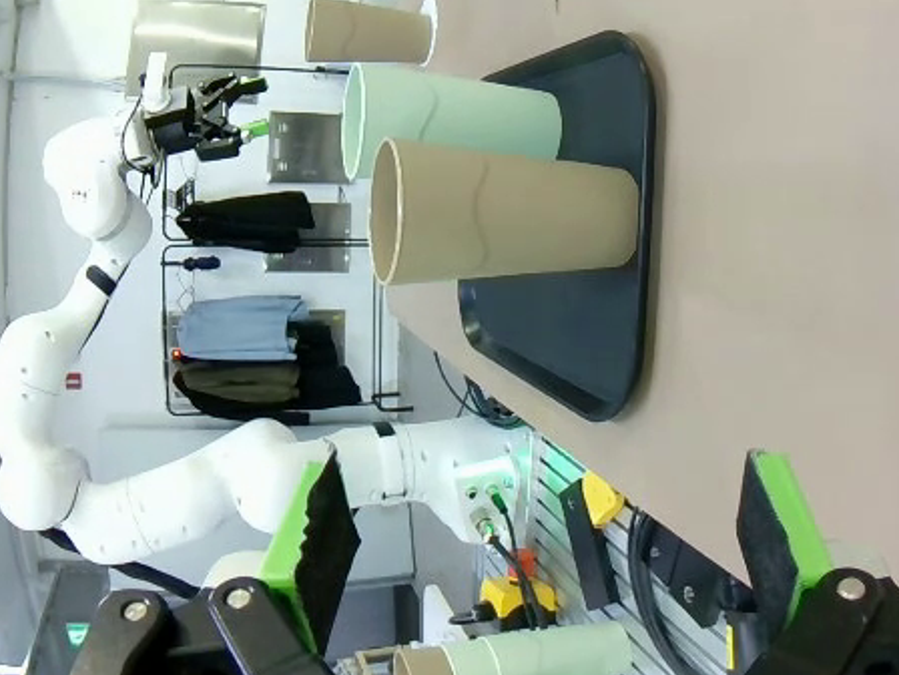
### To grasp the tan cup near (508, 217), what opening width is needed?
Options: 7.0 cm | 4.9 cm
7.0 cm

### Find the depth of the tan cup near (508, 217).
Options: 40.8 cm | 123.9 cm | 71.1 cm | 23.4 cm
40.8 cm

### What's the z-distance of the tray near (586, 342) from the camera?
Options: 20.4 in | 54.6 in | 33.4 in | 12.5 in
20.4 in

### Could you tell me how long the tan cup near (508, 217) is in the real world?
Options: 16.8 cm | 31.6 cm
16.8 cm

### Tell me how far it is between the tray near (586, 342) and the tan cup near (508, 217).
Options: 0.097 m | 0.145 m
0.145 m

